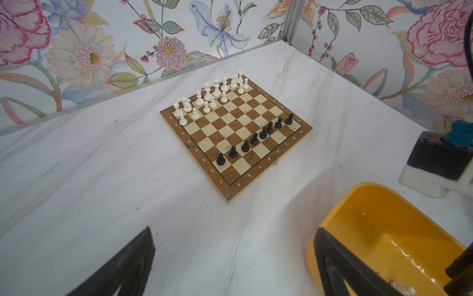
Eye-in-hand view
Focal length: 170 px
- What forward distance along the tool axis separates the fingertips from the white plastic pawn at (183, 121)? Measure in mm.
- Close to 266 mm.
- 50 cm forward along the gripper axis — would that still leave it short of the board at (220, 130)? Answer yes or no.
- No.
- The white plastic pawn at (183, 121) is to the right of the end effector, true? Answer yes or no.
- No.
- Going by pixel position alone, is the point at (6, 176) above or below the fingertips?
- The point at (6, 176) appears above the fingertips in the photo.
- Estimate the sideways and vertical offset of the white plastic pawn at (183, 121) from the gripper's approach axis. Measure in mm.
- Go 102 mm to the left and 27 mm down.
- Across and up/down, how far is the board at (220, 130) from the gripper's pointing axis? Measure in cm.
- In the gripper's frame, pointing the fingers straight at the board at (220, 130) calls for a shift of 2.4 cm to the left and 4.2 cm down.
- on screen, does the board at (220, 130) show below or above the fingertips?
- The board at (220, 130) appears above the fingertips in the photo.
